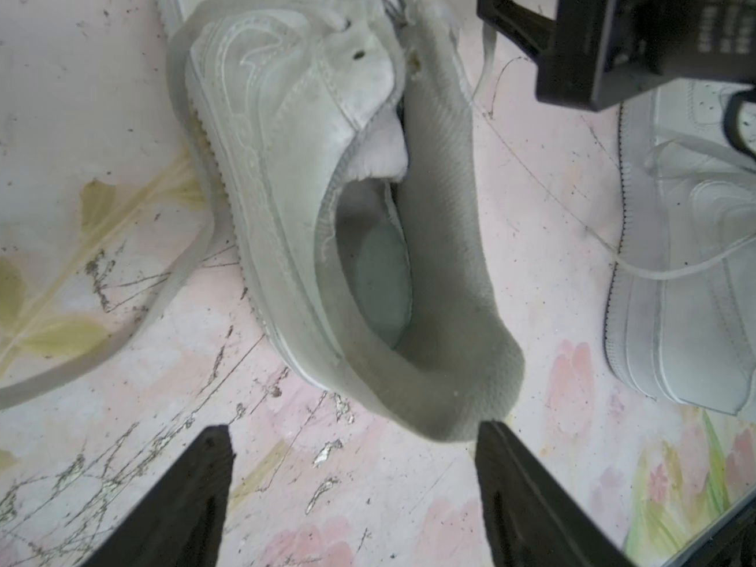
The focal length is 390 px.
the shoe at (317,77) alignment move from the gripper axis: Left by 0.011 meters, then up by 0.073 meters.
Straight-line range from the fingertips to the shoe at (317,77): 0.093 meters.
